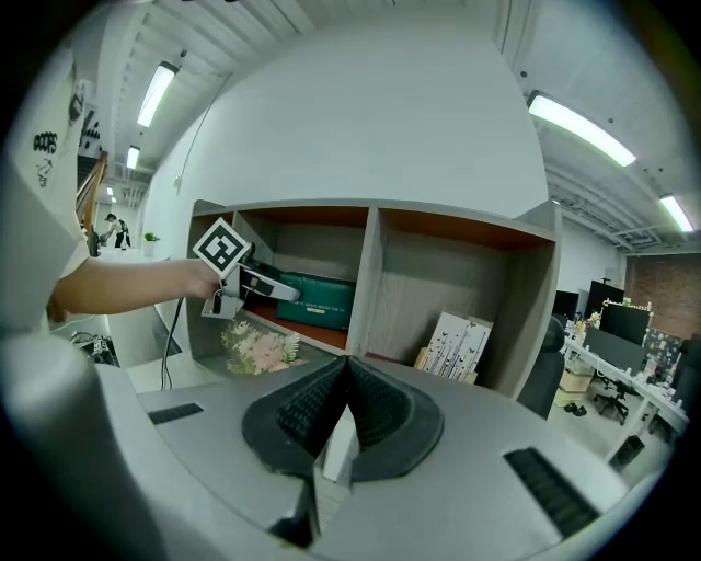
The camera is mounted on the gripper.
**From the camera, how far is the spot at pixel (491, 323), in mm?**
~214 millimetres.

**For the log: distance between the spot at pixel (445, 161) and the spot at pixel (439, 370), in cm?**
~42.3 centimetres.

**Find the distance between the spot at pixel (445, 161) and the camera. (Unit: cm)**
~28.8 centimetres.

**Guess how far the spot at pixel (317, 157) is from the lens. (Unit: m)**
~0.399 metres.

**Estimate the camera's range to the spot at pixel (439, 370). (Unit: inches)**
~9.8 inches.

